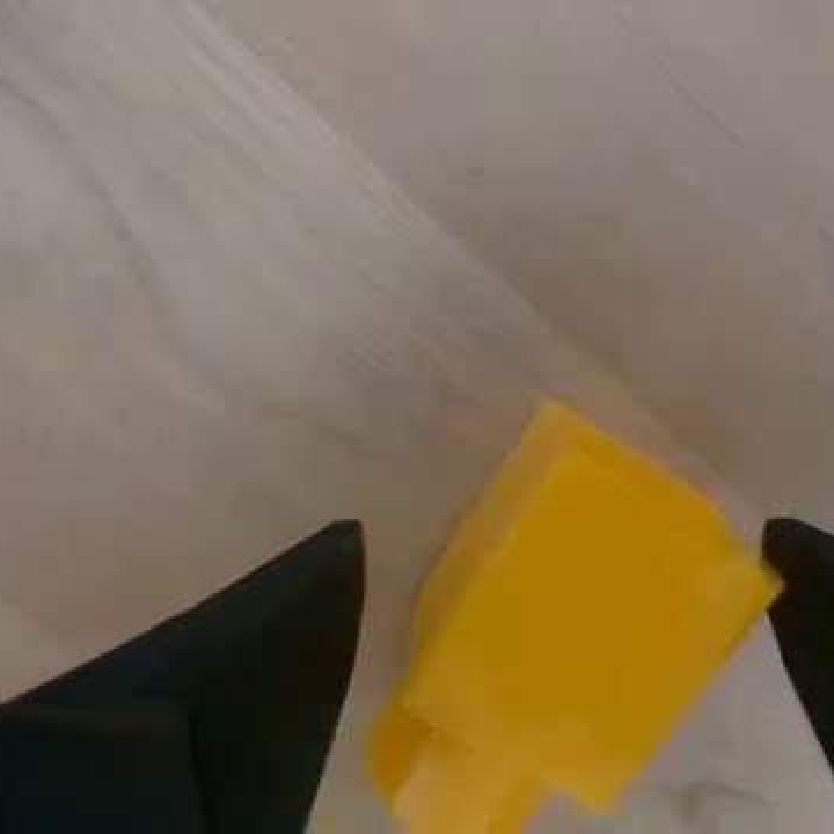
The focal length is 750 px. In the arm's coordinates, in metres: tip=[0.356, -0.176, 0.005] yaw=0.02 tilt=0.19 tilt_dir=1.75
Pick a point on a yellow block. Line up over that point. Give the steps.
Yellow block: at (575, 608)
Spot straight below the gripper: (560, 548)
Offset right in the picture ≈ 0.001 m
Offset up in the picture ≈ 0.000 m
Picture right, in the arm's axes = (cos(yaw), sin(yaw)) = (cos(0.02), sin(0.02)) = (1.000, 0.020)
Picture up, in the arm's axes = (-sin(yaw), cos(yaw)) = (-0.020, 1.000)
Move = offset right × picture right + offset up × picture up = 0.001 × (1.000, 0.020) + 0.000 × (-0.020, 1.000) = (0.001, 0.000) m
New position = tip + move = (0.356, -0.176) + (0.001, 0.000) = (0.357, -0.176) m
Distance to move = √(0.001² + 0.000²) = 0.001 m
Lined up already (within 0.02 m)? 0.001 < 0.02, so yes
